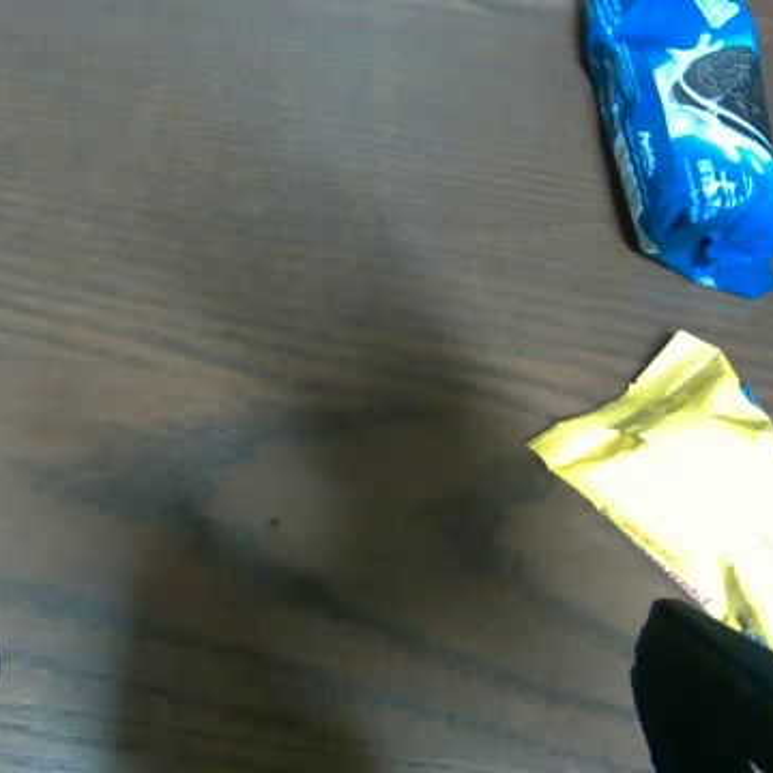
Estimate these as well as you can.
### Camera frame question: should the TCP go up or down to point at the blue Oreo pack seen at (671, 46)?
up

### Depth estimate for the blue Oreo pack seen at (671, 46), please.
9.3 in

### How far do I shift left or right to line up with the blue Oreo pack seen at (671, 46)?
4.9 in to the right

